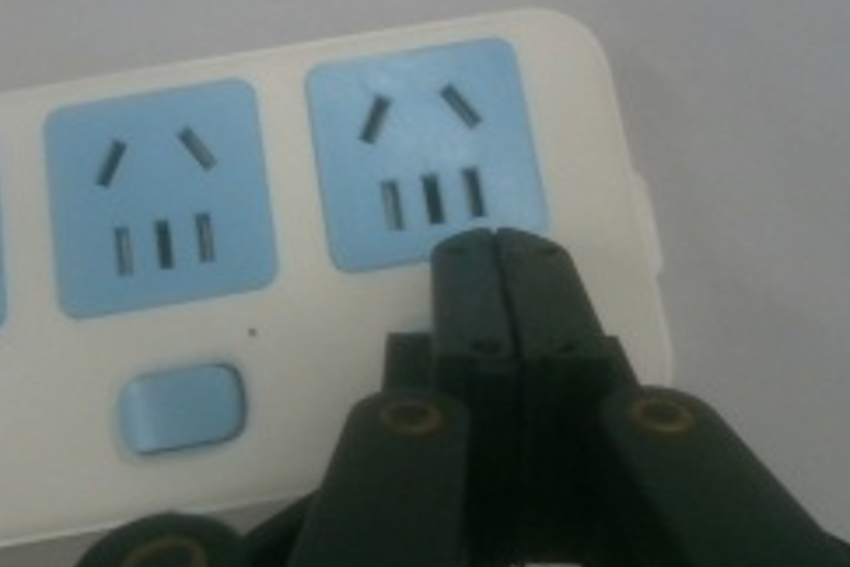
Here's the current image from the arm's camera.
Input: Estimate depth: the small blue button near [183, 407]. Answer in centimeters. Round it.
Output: 11cm from the camera.
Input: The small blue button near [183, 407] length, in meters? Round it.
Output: Around 0.02m, longest side.
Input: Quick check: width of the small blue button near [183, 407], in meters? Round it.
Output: Just about 0.01m.
